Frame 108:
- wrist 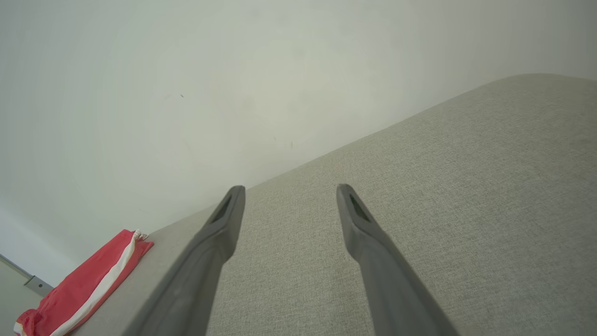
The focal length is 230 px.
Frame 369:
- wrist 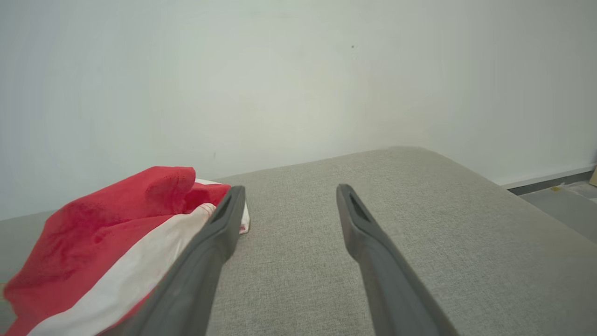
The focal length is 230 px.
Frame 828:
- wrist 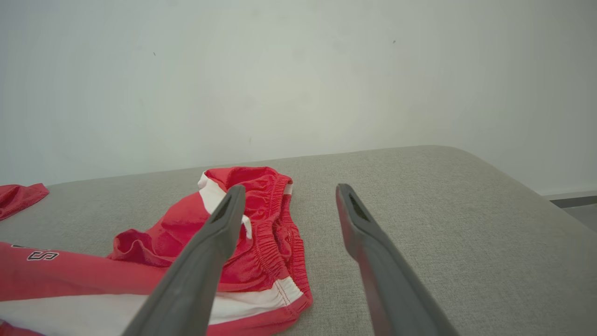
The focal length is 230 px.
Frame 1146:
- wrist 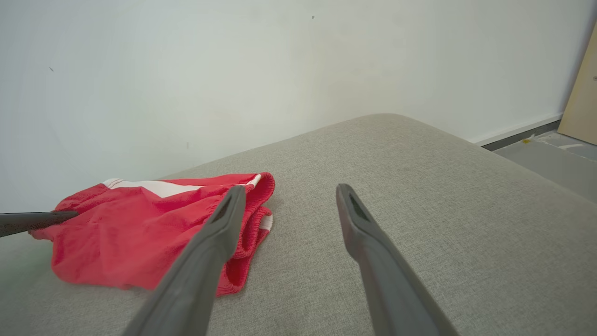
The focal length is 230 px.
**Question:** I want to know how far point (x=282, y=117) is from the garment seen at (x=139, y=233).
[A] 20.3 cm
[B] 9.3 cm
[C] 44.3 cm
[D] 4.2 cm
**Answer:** [C] 44.3 cm

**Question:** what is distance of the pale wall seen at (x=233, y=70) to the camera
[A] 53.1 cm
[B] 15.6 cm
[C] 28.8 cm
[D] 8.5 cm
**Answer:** [A] 53.1 cm

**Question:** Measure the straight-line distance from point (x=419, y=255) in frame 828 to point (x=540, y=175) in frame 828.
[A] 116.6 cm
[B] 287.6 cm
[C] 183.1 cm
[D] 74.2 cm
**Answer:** [D] 74.2 cm

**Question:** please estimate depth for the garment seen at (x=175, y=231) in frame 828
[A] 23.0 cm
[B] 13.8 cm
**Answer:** [A] 23.0 cm

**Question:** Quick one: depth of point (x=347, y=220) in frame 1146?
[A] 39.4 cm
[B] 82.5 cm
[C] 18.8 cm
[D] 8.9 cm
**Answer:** [D] 8.9 cm

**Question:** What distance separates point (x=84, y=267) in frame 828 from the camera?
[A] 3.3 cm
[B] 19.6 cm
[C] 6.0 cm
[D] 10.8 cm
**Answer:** [B] 19.6 cm

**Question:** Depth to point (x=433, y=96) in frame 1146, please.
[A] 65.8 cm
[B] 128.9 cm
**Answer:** [A] 65.8 cm

